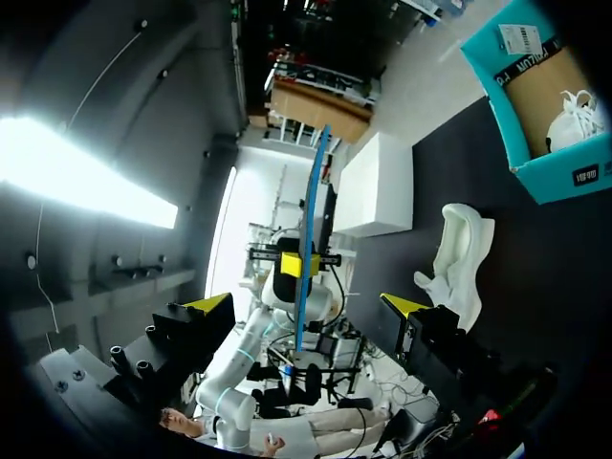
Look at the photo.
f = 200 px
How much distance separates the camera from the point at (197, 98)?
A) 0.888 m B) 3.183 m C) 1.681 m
B
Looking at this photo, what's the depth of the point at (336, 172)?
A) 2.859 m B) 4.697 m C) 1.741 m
B
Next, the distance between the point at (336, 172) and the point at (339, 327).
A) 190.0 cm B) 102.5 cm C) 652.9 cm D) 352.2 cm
D
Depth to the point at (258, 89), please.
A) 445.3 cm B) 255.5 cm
A
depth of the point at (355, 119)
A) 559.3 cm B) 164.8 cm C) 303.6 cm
C
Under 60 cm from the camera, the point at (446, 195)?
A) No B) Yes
B
